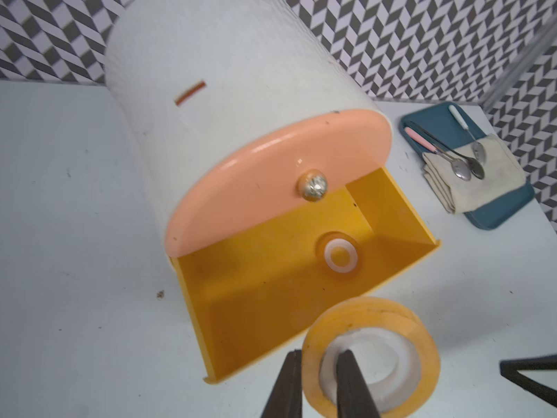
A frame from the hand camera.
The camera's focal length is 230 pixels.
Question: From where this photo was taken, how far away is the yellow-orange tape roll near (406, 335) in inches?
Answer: 3.1

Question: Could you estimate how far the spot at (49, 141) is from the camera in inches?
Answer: 16.2

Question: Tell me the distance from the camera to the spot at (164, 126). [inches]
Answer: 6.2

